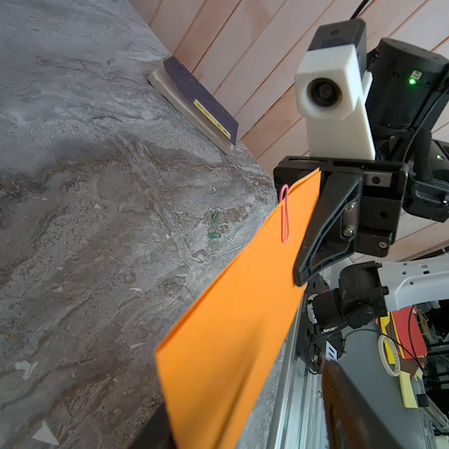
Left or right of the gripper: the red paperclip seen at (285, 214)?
Going by the photo, right.
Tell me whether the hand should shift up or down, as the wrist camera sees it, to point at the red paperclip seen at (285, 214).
Should be up.
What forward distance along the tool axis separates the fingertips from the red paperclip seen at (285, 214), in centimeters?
Approximately 5.4 cm.
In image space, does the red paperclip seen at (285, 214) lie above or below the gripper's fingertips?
In the camera image, the red paperclip seen at (285, 214) is above the gripper's fingertips.
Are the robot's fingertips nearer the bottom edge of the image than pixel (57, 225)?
Yes.
